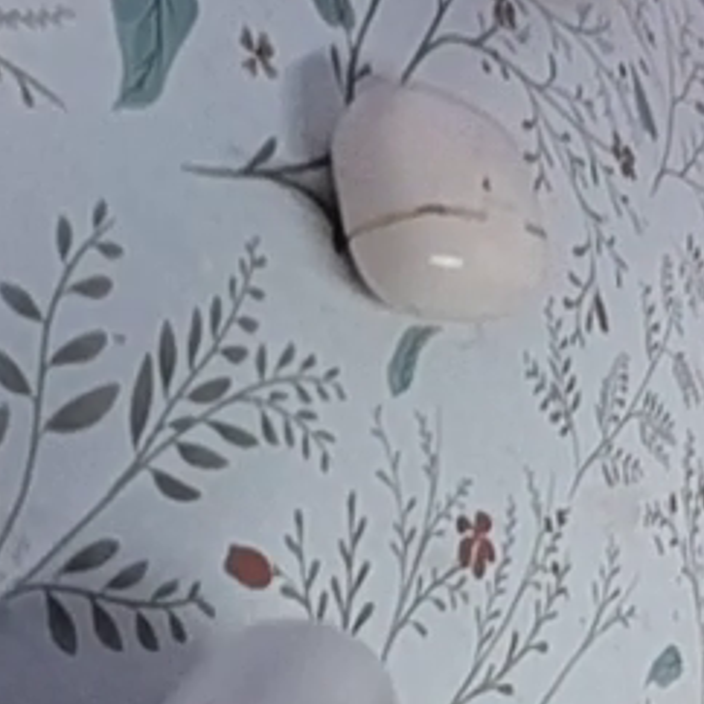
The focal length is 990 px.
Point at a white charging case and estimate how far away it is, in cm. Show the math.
Pixel: (440, 208)
Endpoints: (411, 86), (465, 321)
Apparent size = √((465 - 411)² + (321 - 86)²) = 241 px
Actual size ≈ 4.5 cm
Distance = focal length · actual size / apparent size = 990 · 4.5 / 241 = 18.5 cm
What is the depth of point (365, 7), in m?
0.213
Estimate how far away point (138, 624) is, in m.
0.123
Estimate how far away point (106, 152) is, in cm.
14.2
